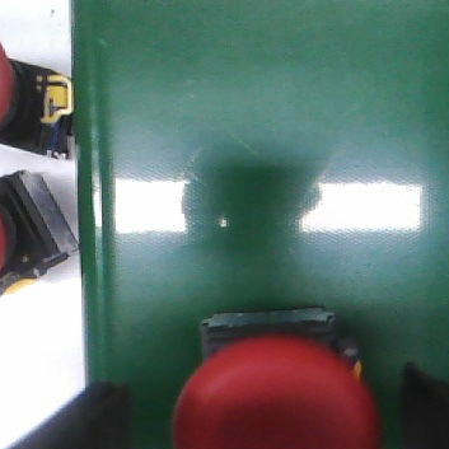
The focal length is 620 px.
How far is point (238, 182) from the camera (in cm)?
18.1
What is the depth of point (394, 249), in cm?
18.4
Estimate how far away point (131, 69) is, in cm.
17.8
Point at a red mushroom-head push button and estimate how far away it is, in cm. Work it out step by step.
Pixel: (277, 445)
Opposite edges: (174, 436), (378, 436)
Apparent span = 378 − 174 = 204 px
Real span ≈ 4.3 cm
Distance from the camera = focal length × real span / apparent span = 620 × 4.3 / 204 = 13.1 cm
